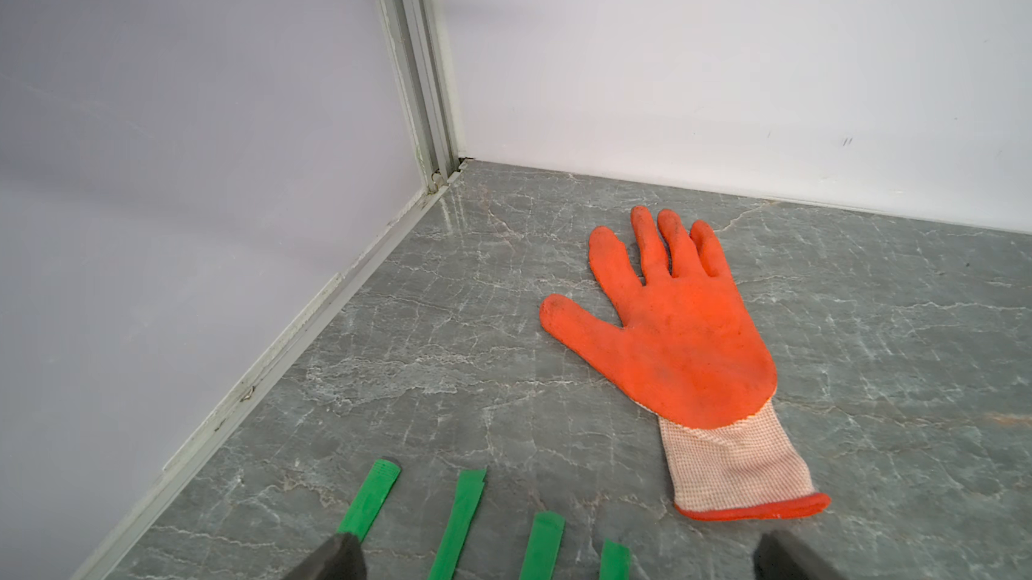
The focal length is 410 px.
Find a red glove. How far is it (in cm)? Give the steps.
Location: (686, 358)
Edges: (605, 227), (737, 518)
Size in the image = √((737 - 605)² + (518 - 227)²) = 320 px
Real size ≈ 20.7 cm
Depth = focal length × real size / size in the image = 410 × 20.7 / 320 = 26.5 cm
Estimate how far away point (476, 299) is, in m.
0.297
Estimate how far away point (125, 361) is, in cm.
23.1
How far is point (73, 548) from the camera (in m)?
0.221
